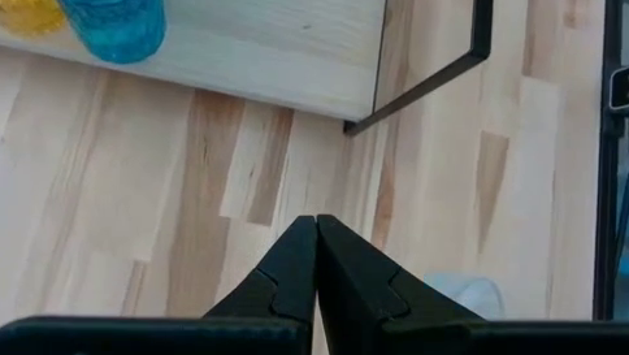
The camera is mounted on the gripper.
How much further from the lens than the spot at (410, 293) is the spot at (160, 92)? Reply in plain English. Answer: About 10.9 in.
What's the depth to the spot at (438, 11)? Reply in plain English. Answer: It's about 16.8 in away.
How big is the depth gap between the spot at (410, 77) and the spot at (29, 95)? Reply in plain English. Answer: 3.6 in more distance.
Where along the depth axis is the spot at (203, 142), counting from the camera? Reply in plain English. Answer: Maybe 13.7 in.
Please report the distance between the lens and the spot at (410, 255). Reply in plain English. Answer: 15.0 in from the camera.
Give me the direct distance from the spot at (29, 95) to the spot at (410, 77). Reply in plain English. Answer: Around 13.1 in.
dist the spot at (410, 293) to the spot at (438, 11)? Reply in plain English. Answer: About 16.5 in apart.
